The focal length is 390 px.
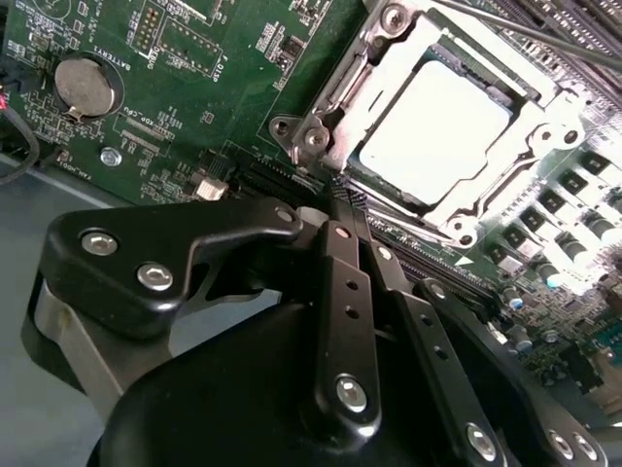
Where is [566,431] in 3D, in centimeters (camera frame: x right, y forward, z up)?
(5.3, 7.9, -4.2)

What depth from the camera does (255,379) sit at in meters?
0.066

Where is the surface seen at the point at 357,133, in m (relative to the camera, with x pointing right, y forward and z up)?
(0.017, 0.138, 0.035)

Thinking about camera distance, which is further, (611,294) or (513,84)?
(611,294)

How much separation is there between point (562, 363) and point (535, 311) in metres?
0.045

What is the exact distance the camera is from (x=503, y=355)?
0.323 ft

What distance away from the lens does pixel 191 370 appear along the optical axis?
0.206ft

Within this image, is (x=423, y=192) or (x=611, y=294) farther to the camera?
(x=611, y=294)

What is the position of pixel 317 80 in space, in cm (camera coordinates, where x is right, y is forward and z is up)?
(0.3, 13.6, 5.3)

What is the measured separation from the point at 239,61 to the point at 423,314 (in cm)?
10.2

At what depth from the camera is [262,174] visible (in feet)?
0.490

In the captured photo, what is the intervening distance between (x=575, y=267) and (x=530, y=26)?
0.112 m

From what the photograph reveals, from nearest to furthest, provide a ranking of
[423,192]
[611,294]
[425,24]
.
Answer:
[425,24] → [423,192] → [611,294]

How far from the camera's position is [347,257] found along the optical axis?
0.105 meters

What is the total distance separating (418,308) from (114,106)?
125 millimetres

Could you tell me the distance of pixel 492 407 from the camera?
0.088m

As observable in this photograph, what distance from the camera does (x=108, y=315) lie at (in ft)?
0.222

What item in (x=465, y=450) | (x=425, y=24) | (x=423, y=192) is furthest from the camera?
(x=423, y=192)

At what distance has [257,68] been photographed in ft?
0.441

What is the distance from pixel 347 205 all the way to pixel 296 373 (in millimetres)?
79

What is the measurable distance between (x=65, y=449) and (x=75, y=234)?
242mm

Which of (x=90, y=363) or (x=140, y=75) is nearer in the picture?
(x=90, y=363)

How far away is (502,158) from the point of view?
0.471ft
